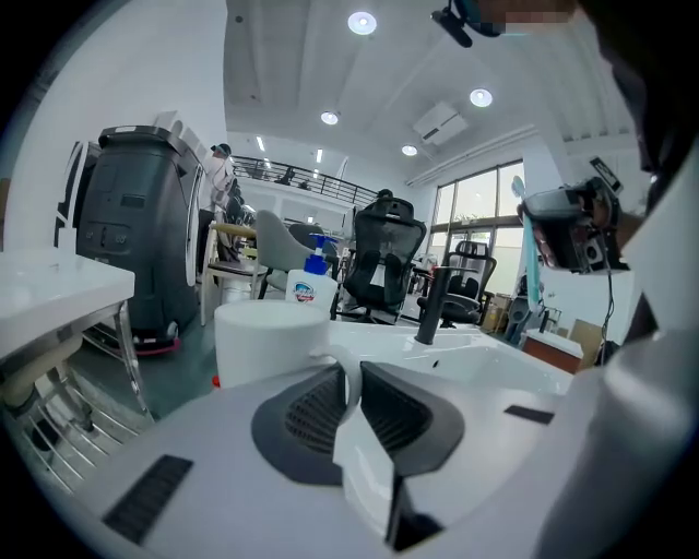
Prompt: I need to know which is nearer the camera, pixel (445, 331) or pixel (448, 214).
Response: pixel (445, 331)

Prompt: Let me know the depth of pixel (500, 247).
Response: 10.6 feet

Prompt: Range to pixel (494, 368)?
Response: 1.2 feet

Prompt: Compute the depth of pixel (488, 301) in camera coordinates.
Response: 3.6 feet

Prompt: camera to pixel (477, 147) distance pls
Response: 10.2 feet

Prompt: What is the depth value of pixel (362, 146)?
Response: 16.2 feet

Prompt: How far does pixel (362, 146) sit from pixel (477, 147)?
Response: 12.3 feet

